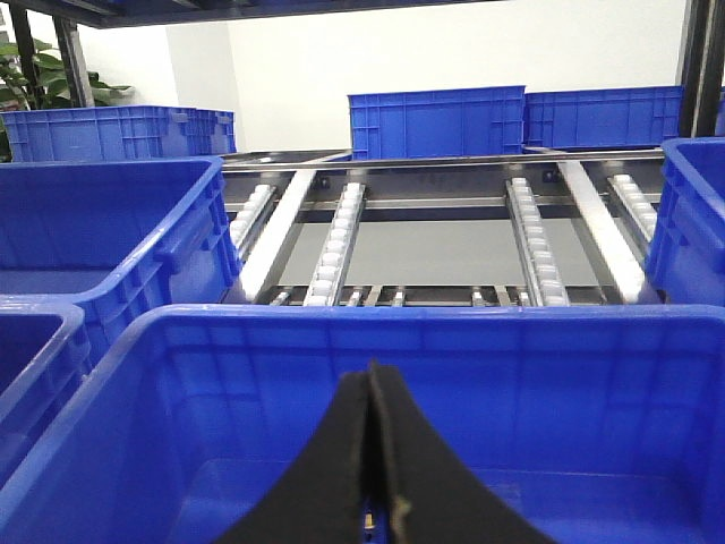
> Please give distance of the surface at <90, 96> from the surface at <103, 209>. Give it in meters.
1.495 m.
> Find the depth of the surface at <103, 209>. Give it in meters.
0.772 m.
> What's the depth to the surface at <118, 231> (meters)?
0.786 m.
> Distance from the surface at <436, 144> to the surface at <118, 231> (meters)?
0.866 m.
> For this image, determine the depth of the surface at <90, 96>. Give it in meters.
2.030 m.
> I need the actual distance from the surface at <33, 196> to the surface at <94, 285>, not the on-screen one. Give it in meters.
0.148 m.
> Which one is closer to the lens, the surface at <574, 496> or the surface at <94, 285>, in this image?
The surface at <574, 496>.
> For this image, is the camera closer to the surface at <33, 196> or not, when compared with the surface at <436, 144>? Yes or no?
Yes.
